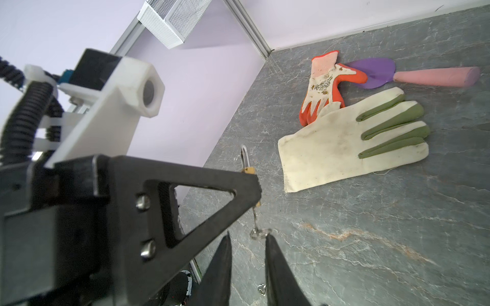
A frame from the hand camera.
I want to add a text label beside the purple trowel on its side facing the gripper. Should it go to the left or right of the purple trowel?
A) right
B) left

B

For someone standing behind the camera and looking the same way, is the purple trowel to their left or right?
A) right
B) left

A

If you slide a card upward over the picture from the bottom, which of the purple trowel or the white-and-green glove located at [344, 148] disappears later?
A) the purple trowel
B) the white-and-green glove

A

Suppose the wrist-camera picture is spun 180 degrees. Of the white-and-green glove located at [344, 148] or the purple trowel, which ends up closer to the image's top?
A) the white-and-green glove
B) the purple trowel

A

